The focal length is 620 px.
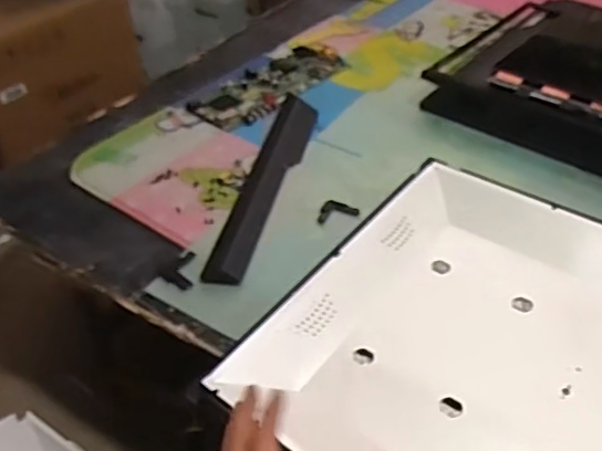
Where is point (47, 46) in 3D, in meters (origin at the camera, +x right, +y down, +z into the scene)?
(-0.452, -0.318, 1.115)

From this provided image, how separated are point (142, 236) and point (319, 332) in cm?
26.5

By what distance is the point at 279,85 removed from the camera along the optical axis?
0.983 metres

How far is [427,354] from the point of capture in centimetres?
59.9

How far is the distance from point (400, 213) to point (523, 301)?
168 mm

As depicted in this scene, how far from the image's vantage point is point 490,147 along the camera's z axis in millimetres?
868

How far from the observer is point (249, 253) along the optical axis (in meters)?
0.711

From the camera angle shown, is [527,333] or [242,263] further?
[242,263]

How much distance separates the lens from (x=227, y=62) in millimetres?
1068

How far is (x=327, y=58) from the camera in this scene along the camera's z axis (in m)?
1.059

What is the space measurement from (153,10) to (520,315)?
1.143 m

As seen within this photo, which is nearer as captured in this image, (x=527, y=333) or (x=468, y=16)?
(x=527, y=333)

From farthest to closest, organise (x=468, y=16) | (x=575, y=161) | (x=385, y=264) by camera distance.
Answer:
(x=468, y=16), (x=575, y=161), (x=385, y=264)

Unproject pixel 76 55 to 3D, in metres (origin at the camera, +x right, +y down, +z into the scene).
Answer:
(-0.421, -0.319, 1.176)

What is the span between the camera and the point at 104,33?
1205 mm

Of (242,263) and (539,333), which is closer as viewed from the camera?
(539,333)

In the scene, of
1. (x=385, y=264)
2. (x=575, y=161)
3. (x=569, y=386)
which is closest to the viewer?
(x=569, y=386)

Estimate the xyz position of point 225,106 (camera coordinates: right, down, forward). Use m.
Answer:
(-0.114, -0.180, 0.939)

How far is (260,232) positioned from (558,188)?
1.287ft

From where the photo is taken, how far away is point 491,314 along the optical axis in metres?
0.627

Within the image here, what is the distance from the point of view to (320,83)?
100.0 cm

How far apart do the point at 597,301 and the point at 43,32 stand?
3.223 ft

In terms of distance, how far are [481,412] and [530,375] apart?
0.210 feet
